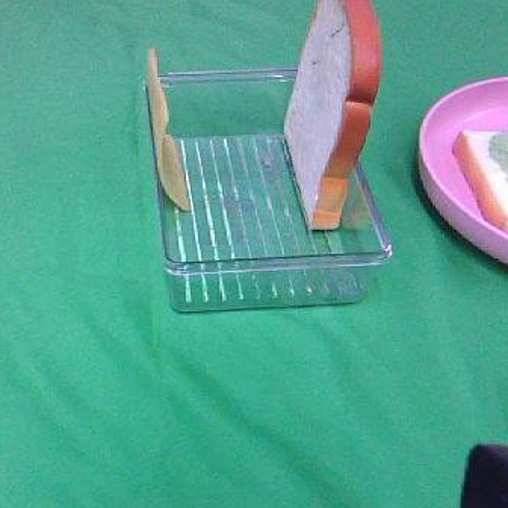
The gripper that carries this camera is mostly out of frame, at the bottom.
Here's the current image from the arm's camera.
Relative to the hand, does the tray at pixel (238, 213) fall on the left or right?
right
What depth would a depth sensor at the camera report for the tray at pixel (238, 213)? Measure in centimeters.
approximately 51.7 centimeters
